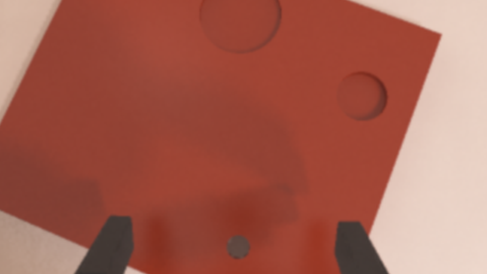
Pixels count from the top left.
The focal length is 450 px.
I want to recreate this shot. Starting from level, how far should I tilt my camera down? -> 80 deg.
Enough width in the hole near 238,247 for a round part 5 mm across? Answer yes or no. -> Yes.
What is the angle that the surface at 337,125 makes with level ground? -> 0 deg.
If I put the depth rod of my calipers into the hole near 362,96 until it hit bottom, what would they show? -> 4 mm.
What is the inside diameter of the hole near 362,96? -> 24 mm.
